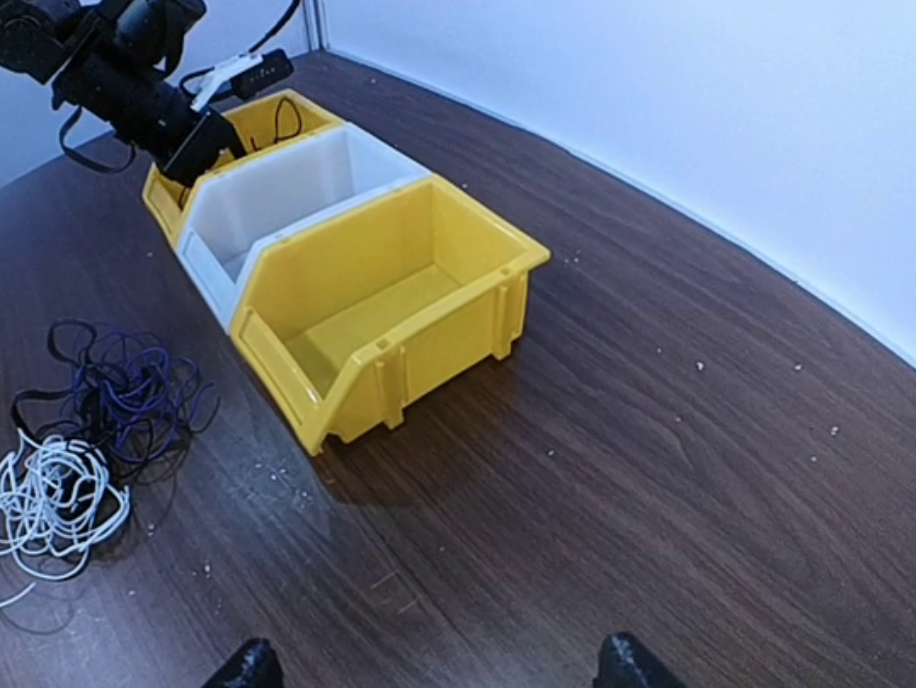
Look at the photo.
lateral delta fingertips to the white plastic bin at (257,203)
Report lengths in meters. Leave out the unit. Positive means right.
-0.148
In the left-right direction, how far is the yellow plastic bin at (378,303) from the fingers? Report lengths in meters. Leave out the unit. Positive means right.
-0.042
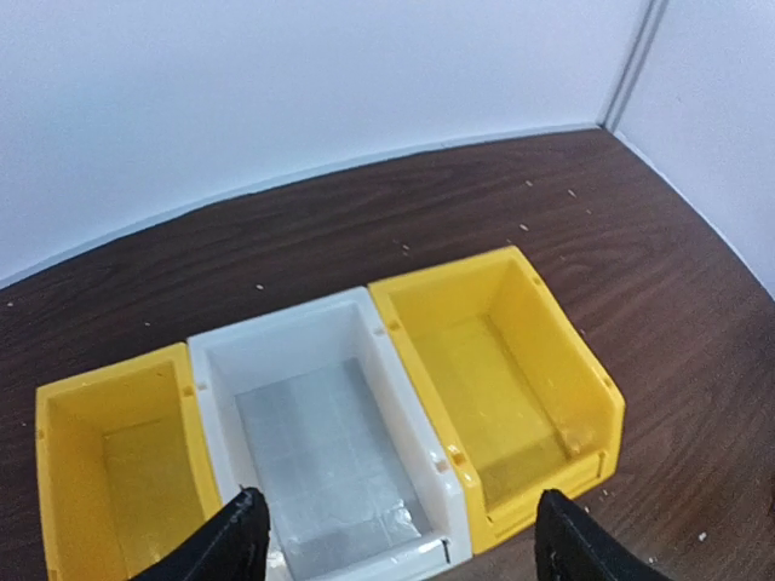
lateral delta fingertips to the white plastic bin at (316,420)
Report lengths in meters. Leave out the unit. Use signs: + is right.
-0.062
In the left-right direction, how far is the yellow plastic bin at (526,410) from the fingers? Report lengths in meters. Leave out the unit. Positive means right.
0.098
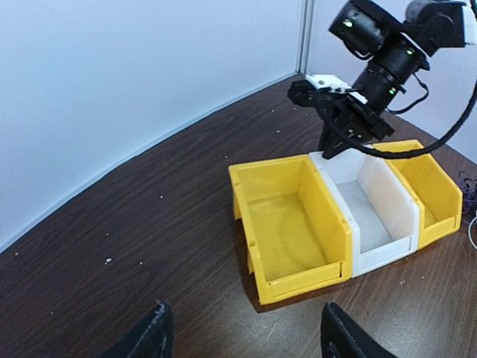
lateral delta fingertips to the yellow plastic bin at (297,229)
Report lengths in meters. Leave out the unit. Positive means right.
0.074
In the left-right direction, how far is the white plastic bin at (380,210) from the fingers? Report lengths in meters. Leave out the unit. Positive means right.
0.215
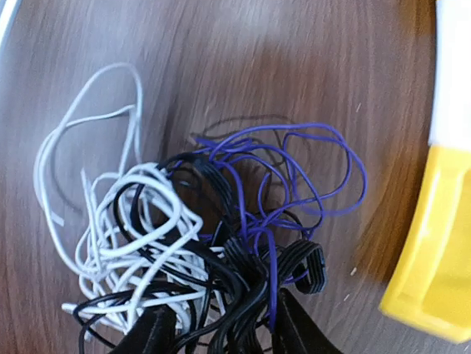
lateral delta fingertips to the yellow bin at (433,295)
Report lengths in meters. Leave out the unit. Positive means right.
0.168
